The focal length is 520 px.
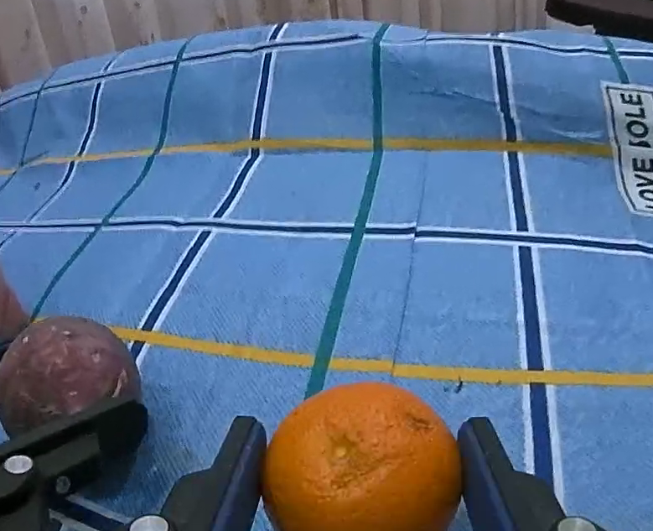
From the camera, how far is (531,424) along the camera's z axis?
0.482ft

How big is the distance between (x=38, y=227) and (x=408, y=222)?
0.782 feet

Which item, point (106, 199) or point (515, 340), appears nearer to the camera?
point (515, 340)

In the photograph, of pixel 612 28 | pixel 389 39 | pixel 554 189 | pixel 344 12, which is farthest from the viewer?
pixel 612 28

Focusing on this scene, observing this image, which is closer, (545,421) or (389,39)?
(545,421)

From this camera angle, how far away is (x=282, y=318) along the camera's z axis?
0.671 ft

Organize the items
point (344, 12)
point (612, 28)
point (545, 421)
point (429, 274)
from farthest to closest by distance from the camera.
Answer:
point (612, 28) → point (344, 12) → point (429, 274) → point (545, 421)

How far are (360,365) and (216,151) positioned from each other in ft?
0.66

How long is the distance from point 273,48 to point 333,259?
0.19m

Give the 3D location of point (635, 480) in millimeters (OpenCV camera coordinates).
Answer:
(91, 63, 122)

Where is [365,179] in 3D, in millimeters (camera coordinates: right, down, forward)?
(21, -47, 276)

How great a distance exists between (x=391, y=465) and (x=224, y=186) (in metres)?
0.23

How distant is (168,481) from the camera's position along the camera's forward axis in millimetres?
152

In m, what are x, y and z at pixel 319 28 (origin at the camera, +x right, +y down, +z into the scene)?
(-0.006, -0.167, 0.335)

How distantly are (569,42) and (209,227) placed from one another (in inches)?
9.71

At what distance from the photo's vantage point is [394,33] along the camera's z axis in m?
0.31

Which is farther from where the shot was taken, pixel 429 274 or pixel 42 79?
pixel 42 79

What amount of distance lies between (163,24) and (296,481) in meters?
1.28

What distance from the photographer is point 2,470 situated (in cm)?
9.4

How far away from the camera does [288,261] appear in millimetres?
232

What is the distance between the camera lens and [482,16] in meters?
1.79

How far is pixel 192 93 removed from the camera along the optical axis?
1.142ft

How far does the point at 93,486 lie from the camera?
152 millimetres
